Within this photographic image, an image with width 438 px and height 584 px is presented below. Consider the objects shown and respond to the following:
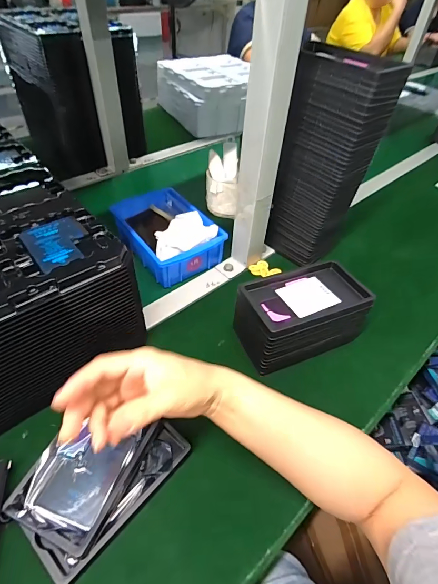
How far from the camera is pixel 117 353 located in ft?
0.951

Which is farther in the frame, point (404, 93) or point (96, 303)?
point (404, 93)

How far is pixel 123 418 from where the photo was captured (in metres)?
0.258

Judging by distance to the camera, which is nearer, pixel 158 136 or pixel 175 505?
pixel 175 505

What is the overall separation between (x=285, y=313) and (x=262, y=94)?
27.1 cm

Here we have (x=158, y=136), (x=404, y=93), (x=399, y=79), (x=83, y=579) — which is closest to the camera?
(x=83, y=579)

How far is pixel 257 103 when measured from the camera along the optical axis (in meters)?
0.414

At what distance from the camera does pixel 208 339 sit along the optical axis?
0.487 meters

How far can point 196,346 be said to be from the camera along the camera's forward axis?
0.476m

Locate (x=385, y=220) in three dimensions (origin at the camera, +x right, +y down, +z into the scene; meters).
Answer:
(0.365, -0.156, 0.725)

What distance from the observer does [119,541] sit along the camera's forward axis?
31.4cm

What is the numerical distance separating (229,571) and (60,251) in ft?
1.185

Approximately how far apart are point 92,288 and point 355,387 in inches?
14.20

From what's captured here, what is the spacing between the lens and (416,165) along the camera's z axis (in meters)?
0.963

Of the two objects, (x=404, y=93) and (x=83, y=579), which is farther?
(x=404, y=93)

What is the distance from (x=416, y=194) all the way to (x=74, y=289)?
2.753 feet

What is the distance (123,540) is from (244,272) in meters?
0.410

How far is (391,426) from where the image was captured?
669 millimetres

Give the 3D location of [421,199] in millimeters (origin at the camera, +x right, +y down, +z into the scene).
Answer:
(500, -228, 817)

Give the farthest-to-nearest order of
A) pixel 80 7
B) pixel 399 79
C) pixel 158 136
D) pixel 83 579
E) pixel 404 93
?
1. pixel 404 93
2. pixel 158 136
3. pixel 80 7
4. pixel 399 79
5. pixel 83 579

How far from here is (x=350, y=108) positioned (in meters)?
0.428

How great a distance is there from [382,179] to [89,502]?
3.146ft

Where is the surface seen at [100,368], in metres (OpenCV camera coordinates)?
(-0.098, 0.063, 0.272)
